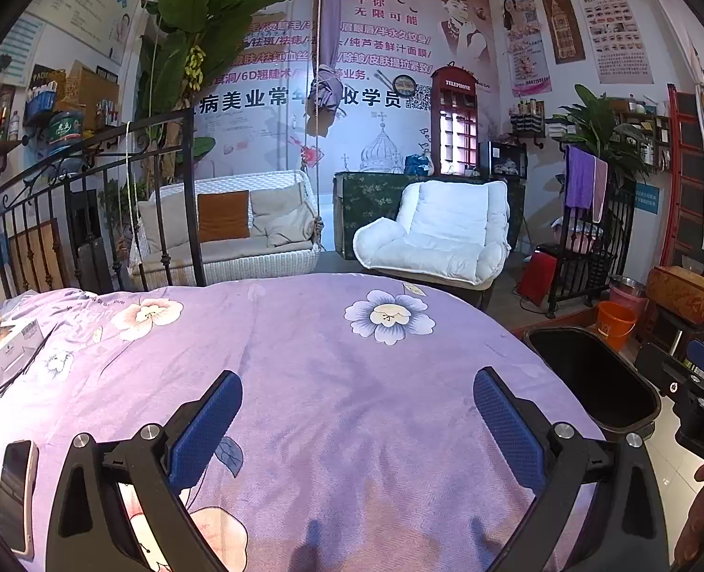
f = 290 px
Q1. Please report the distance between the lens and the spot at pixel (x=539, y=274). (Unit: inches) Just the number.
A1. 61.1

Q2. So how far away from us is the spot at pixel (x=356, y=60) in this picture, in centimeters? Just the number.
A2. 217.5

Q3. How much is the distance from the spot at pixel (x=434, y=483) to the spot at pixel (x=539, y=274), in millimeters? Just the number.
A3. 1786

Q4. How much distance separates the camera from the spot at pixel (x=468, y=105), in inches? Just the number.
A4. 96.3

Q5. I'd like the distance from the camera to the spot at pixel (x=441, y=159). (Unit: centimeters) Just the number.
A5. 263.4

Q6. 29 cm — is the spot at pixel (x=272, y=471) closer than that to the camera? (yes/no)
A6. Yes.

